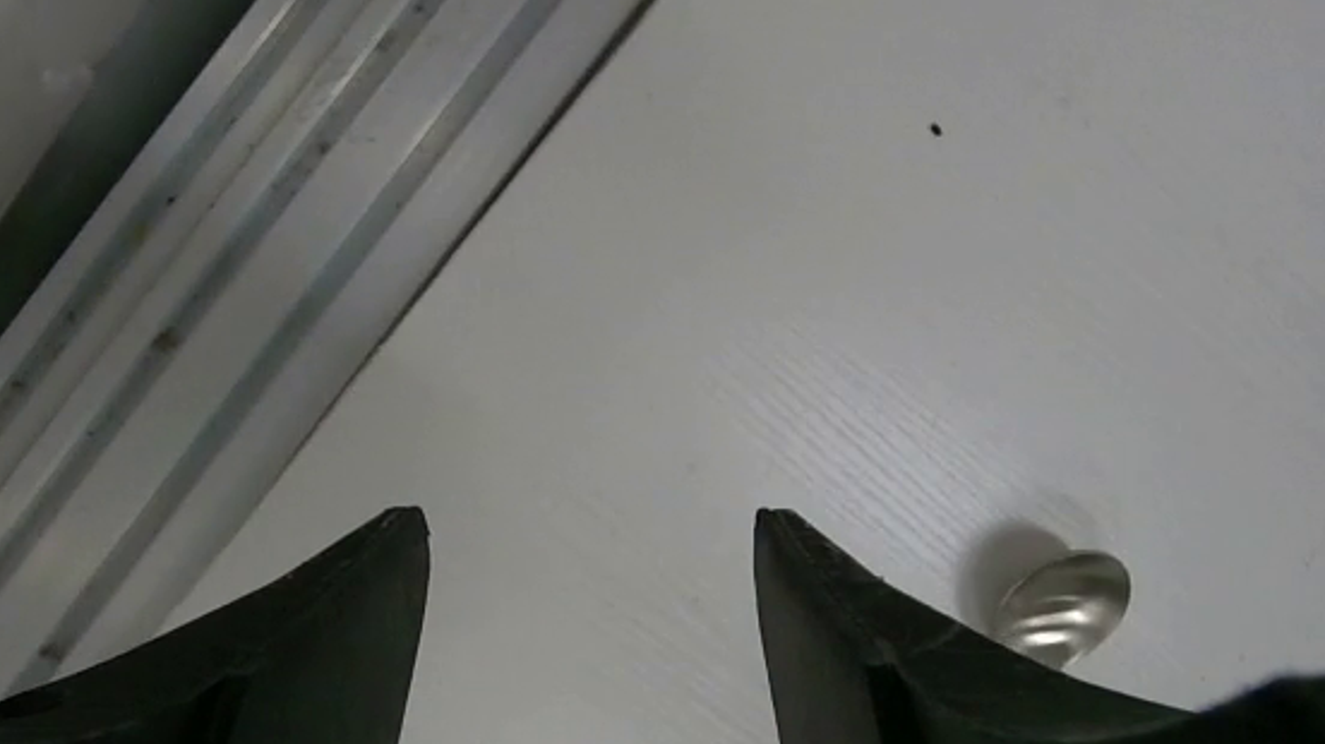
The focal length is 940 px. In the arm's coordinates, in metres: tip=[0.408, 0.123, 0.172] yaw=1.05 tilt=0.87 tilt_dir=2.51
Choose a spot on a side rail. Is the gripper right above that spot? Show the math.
Side rail: pixel (255, 246)
Going straight down, the gripper lands at: (544, 462)
Offset right in the picture ≈ -0.094 m
Offset up in the picture ≈ 0.072 m
Picture right, in the arm's axes = (cos(yaw), sin(yaw)) = (cos(1.05), sin(1.05)) = (0.498, 0.867)
Picture up, in the arm's axes = (-sin(yaw), cos(yaw)) = (-0.867, 0.498)
Move = offset right × picture right + offset up × picture up = -0.094 × (0.498, 0.867) + 0.072 × (-0.867, 0.498) = (-0.109, -0.046) m
New position = tip + move = (0.408, 0.123) + (-0.109, -0.046) = (0.299, 0.077) m
Distance to move = √((-0.109)² + (-0.046)²) = 0.118 m
Lined up (within 0.02 m)? 0.118 ≥ 0.02, so no
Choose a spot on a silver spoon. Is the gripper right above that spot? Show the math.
Silver spoon: pixel (1059, 601)
Going straight down, the gripper lands at: (544, 462)
Offset right in the picture ≈ 0.166 m
Offset up in the picture ≈ -0.046 m
Picture right, in the arm's axes = (cos(yaw), sin(yaw)) = (cos(1.05), sin(1.05)) = (0.498, 0.867)
Picture up, in the arm's axes = (-sin(yaw), cos(yaw)) = (-0.867, 0.498)
Move = offset right × picture right + offset up × picture up = 0.166 × (0.498, 0.867) + (-0.046) × (-0.867, 0.498) = (0.123, 0.121) m
New position = tip + move = (0.408, 0.123) + (0.123, 0.121) = (0.531, 0.244) m
Distance to move = √(0.123² + 0.121²) = 0.173 m
Lined up (within 0.02 m)? 0.173 ≥ 0.02, so no
